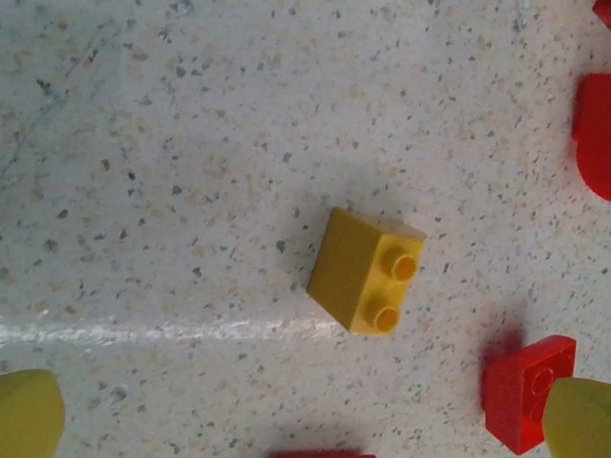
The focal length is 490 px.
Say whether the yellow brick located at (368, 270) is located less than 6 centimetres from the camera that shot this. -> No
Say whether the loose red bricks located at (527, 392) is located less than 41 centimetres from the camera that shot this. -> Yes
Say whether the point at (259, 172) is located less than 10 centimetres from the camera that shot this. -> No
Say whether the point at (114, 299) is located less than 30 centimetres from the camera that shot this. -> Yes
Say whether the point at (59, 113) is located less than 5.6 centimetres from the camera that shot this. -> No
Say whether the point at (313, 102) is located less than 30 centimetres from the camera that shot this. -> Yes
